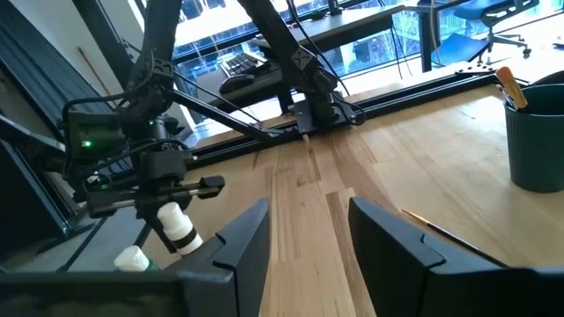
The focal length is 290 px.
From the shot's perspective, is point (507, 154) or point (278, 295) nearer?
point (278, 295)

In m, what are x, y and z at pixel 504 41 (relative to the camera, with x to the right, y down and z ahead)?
(2.243, -1.204, 2.918)

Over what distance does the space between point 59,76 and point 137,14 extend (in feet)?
3.43

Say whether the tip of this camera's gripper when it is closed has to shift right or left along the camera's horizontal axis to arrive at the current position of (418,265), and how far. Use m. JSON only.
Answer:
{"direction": "right", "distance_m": 0.017}

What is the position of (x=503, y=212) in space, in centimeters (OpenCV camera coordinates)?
(24.9, 6.3, 32.5)

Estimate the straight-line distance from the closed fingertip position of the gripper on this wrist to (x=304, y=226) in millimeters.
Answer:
305

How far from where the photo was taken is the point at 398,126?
570mm

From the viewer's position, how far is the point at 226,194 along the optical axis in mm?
539

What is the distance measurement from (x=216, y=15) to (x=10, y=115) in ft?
7.13

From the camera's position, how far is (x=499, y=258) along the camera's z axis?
28.2cm

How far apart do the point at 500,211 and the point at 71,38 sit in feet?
12.92

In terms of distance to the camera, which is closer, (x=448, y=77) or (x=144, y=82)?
(x=144, y=82)

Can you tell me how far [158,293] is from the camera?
0.03 meters

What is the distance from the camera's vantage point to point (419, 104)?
0.62 m

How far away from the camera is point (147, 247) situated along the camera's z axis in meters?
0.46

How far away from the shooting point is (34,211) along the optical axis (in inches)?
85.41

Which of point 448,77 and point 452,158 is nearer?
point 452,158

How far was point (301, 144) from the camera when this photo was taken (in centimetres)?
62.6

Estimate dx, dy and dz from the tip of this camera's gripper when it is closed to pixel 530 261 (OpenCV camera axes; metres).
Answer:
(0.222, 0.081, 0.161)

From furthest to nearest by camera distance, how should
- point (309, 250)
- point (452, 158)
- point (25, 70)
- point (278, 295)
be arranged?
point (25, 70)
point (452, 158)
point (309, 250)
point (278, 295)

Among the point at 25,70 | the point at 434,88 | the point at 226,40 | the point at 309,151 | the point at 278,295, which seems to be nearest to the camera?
the point at 278,295

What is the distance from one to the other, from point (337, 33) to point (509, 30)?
332.5 cm

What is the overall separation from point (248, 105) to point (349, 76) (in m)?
2.93

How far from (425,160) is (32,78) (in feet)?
9.47

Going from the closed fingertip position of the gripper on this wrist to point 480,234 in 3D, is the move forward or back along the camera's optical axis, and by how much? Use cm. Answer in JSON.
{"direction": "forward", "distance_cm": 20.1}

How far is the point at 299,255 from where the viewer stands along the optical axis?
360 mm

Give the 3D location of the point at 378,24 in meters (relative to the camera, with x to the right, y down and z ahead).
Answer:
(0.314, -0.464, 0.982)
